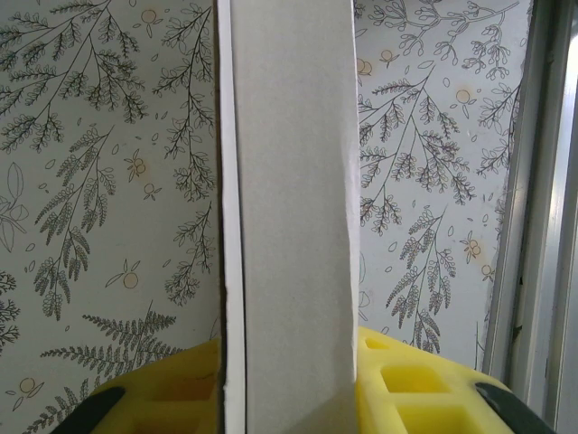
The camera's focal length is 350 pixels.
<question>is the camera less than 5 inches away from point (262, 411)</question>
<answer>Yes</answer>
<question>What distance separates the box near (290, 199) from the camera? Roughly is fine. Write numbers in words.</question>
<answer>Three inches</answer>
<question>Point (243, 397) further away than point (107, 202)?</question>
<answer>No</answer>
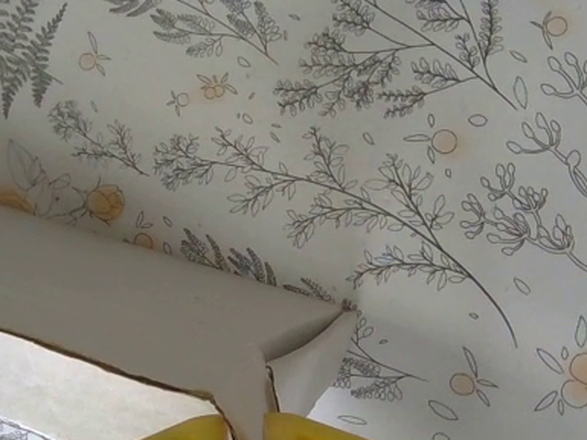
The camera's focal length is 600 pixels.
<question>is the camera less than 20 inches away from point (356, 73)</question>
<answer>Yes</answer>
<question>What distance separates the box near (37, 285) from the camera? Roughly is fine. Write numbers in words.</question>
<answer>Six inches</answer>
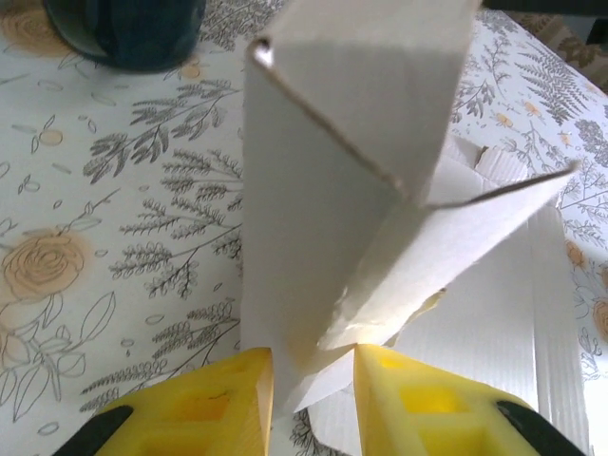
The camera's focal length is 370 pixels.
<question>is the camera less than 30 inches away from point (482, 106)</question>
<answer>Yes</answer>
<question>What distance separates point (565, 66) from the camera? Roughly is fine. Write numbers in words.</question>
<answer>Eighteen inches</answer>
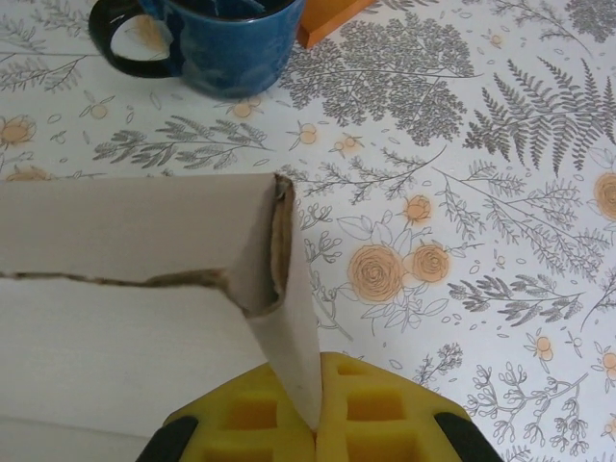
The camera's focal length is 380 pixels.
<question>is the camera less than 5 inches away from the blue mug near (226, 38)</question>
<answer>No</answer>
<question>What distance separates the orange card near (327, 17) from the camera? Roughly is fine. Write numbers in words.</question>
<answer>Ten inches</answer>
